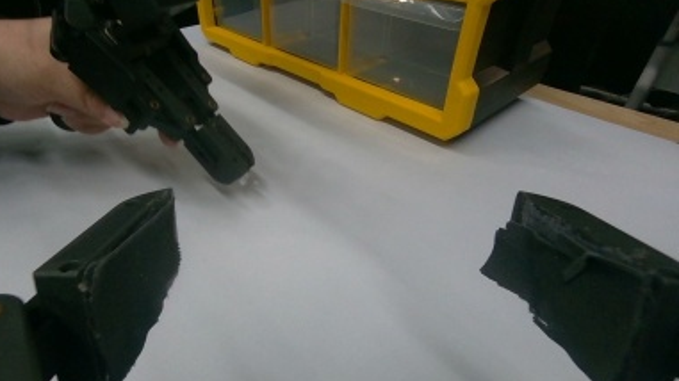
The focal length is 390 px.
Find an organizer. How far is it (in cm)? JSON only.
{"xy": [419, 45], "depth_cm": 30.2}
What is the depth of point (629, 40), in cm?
135.8
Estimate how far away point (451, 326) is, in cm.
18.6
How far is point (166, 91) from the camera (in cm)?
22.8
